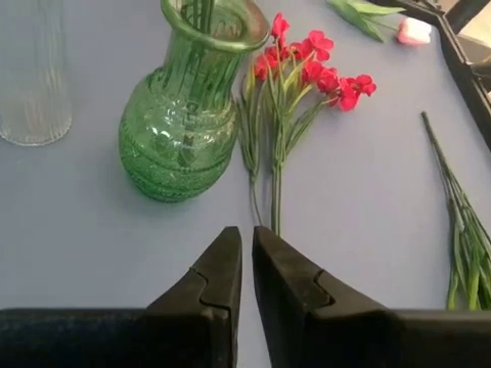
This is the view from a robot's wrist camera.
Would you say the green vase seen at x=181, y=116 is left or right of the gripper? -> left
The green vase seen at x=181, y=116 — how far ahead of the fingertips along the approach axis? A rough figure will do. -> ~8 cm
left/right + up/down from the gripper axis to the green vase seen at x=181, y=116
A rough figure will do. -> 3 cm left, 3 cm up
